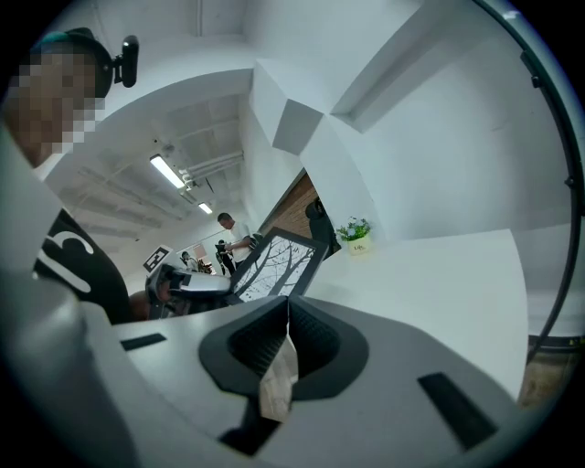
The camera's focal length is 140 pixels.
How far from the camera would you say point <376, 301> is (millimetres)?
Approximately 306 millimetres.
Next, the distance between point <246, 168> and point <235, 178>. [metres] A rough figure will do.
Approximately 1.32 metres.
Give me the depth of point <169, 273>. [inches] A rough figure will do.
Approximately 7 inches.
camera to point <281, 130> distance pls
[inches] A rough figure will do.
Approximately 29 inches.
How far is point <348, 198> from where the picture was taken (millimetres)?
Approximately 720 millimetres.
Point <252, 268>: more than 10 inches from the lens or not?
No.
